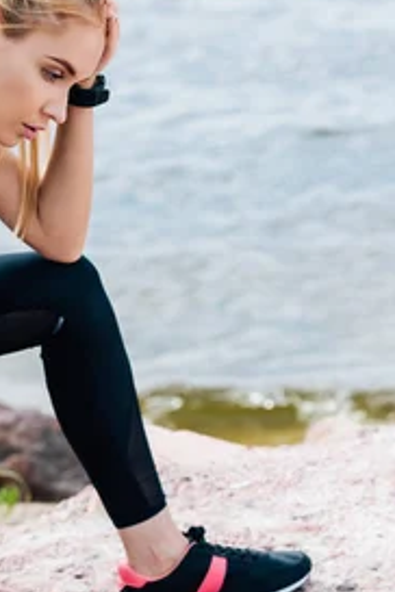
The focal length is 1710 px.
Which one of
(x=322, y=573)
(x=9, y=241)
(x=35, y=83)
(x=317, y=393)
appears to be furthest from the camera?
(x=9, y=241)

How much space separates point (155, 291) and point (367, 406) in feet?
6.08

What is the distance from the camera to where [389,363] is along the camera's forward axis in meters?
8.65

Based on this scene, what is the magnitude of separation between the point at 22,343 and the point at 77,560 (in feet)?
2.60

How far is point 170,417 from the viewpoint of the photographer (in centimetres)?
821

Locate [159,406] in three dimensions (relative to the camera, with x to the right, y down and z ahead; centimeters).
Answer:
(-19, 54, 835)

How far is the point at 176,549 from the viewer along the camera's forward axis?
13.2 ft

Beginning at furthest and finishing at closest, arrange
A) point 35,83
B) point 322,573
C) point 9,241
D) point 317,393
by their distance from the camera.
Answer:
point 9,241, point 317,393, point 322,573, point 35,83

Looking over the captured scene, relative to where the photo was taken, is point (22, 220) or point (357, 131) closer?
point (22, 220)

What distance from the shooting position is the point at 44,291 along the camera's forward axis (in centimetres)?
387

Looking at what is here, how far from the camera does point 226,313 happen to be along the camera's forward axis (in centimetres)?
935

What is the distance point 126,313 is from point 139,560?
18.0 feet

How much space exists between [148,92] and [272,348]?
3919 millimetres

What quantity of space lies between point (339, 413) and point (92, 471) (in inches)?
169

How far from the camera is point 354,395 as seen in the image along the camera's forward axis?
327 inches

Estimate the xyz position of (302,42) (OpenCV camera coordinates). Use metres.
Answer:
(0.81, -1.95, 13.22)

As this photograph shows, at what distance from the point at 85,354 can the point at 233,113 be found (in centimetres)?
813

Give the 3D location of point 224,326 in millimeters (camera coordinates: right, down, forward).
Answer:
(145, 163, 9197)

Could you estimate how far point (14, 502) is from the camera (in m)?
6.06

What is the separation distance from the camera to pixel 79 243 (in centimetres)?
394

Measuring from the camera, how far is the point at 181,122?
11710 millimetres

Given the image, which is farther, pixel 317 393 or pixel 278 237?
pixel 278 237
